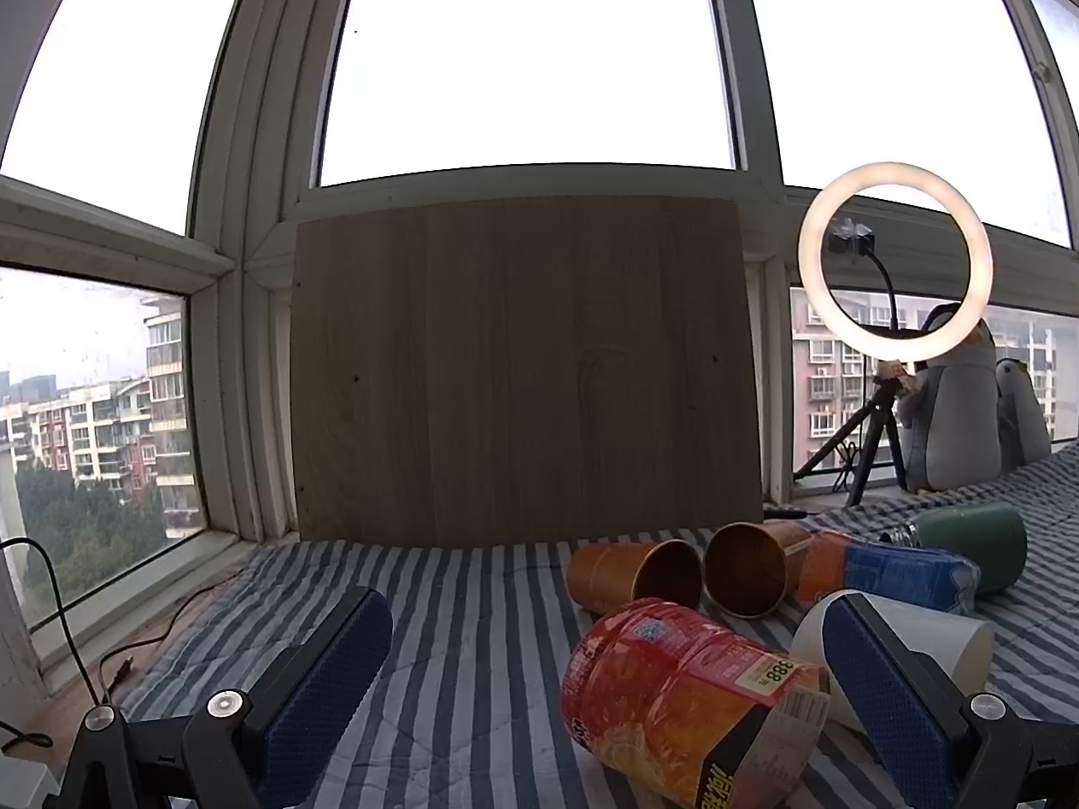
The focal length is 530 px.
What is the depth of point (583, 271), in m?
0.592
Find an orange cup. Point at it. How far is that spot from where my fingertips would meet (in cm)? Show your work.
Where the fingertips would meet: pixel (608, 574), depth ≈ 13.1 cm
Orange cup: pixel (607, 576), depth ≈ 36.6 cm
Ahead = object depth - fingertip depth = 36.6 - 13.1 = 23.5 cm
Right of the fingertips ≈ -0.1 cm
Down from the fingertips ≈ 6.4 cm
Distance = √(ahead² + right² + down²) = √(23.5² + (-0.1)² + 6.4²) = 24.4 cm
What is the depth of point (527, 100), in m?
0.618
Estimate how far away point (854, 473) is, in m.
0.632
